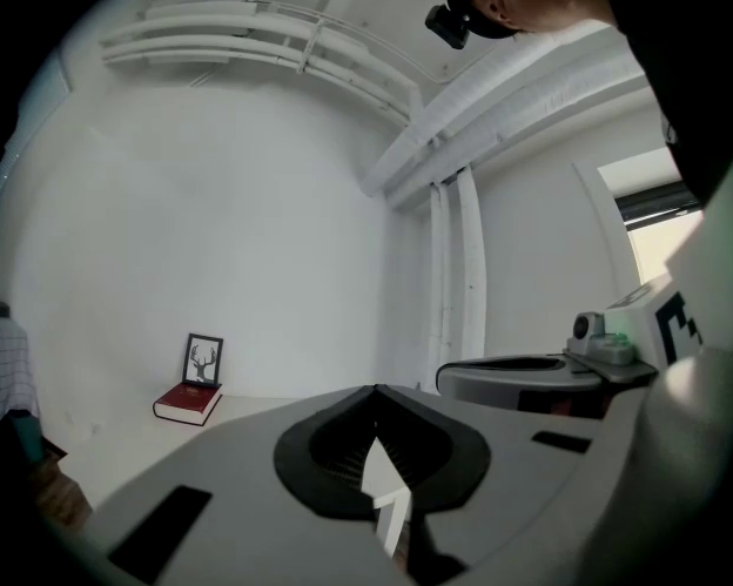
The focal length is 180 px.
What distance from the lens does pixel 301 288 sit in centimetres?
80.0

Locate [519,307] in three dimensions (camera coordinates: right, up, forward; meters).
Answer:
(0.671, -0.061, 0.628)

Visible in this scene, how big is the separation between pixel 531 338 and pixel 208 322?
4.372 ft

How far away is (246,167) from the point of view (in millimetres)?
713

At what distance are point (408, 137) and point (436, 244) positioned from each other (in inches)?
21.35

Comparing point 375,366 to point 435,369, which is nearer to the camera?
point 435,369

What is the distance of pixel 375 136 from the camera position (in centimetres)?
121.2

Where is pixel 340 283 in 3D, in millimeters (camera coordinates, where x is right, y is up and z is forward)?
(-136, 48, 899)

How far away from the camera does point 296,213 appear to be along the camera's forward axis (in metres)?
0.829

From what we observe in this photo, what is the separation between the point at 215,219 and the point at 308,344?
2.390 ft

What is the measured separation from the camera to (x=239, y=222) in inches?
27.02

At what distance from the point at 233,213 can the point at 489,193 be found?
52.50 inches

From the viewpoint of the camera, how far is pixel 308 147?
0.902m

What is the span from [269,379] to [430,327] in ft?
2.515

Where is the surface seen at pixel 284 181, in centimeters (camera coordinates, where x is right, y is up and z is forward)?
(-44.0, 60.1, 81.4)

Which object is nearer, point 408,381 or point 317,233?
point 317,233

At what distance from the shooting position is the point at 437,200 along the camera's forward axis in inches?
34.74

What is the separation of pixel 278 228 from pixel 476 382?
3.021 ft

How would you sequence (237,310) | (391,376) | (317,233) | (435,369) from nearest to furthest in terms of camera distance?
(237,310), (435,369), (317,233), (391,376)

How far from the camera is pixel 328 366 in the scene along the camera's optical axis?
807 mm

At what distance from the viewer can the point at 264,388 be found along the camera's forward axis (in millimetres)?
652

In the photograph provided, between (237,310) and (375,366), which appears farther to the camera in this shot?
(375,366)

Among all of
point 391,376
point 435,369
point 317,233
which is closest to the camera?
point 435,369
